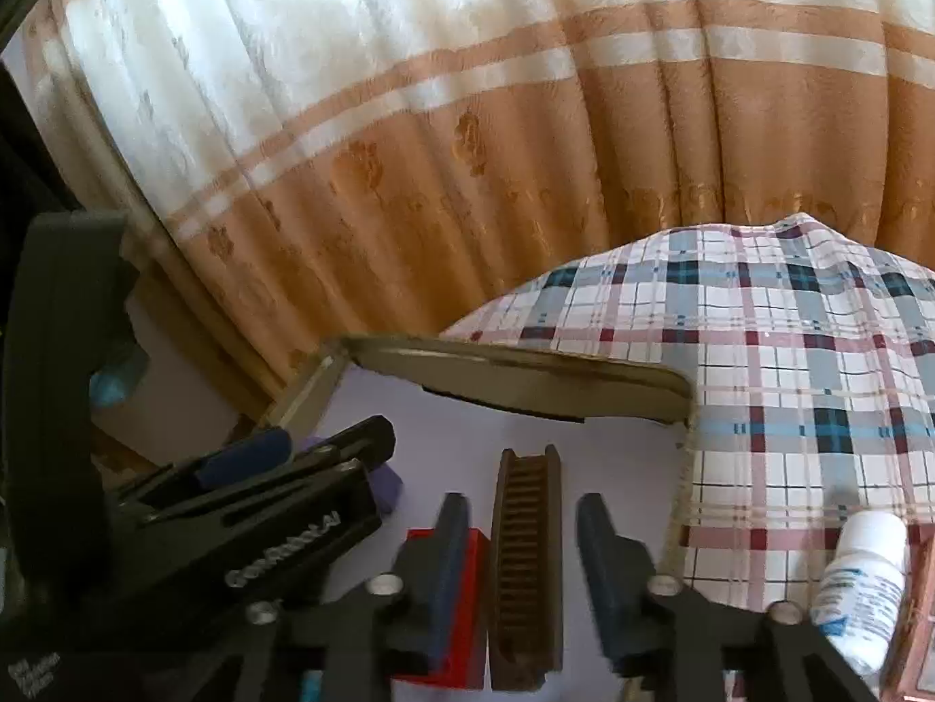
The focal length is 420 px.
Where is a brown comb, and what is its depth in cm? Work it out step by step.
Position in the image: (526, 561)
Edges: (488, 567), (562, 567)
Apparent size = 562 − 488 = 74 px
True size ≈ 2.7 cm
Depth = focal length × true size / apparent size = 420 × 2.7 / 74 = 15.3 cm
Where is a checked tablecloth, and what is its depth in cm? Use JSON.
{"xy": [820, 371], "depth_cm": 17.5}
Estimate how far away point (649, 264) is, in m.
0.25
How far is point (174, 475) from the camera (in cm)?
12.3
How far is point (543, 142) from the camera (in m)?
0.41
